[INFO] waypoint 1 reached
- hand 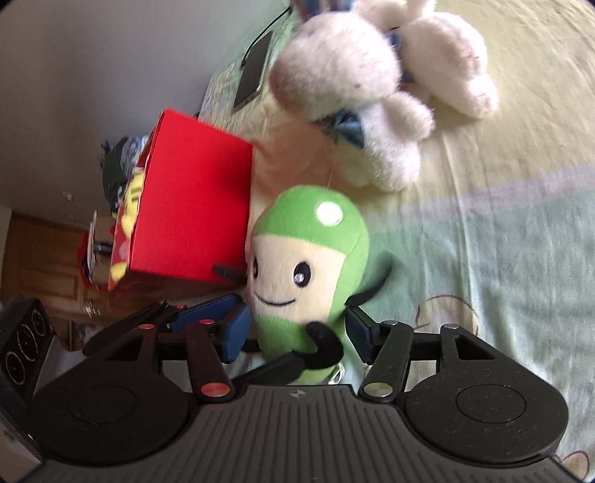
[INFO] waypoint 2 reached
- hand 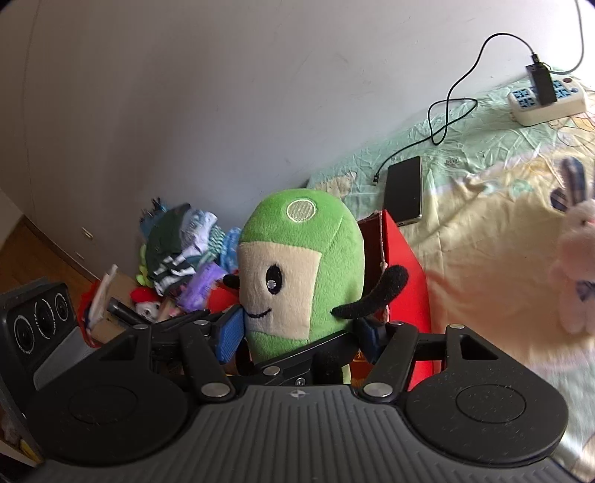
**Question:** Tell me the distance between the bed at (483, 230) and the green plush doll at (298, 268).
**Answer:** 0.313 m

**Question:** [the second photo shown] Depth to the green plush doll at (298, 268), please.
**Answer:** 0.114 m

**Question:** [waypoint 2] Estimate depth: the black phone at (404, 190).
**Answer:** 0.455 m

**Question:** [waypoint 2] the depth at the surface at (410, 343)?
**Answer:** 0.079 m

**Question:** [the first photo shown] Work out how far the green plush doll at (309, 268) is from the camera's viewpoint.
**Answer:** 0.143 m

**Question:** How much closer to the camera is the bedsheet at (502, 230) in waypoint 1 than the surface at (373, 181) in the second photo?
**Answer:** 0.419 m

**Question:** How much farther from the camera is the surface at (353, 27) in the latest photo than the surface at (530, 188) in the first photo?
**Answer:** 0.328 m

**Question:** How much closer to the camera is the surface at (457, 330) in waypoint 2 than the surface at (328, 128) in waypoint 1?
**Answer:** 0.078 m

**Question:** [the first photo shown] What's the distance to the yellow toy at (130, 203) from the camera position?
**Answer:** 0.327 m

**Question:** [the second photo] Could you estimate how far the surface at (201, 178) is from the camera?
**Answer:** 0.874 m

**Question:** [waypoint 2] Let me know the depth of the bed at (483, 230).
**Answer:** 0.309 m

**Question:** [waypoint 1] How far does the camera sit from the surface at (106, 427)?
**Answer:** 0.036 m

